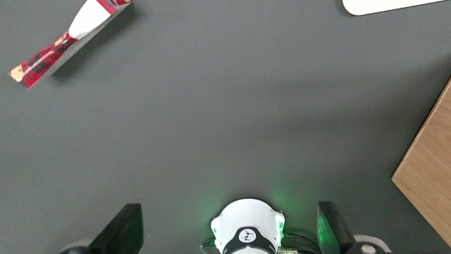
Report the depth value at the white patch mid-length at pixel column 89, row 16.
Somewhere near 50.4cm.

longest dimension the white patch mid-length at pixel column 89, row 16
Roughly 7.6cm.

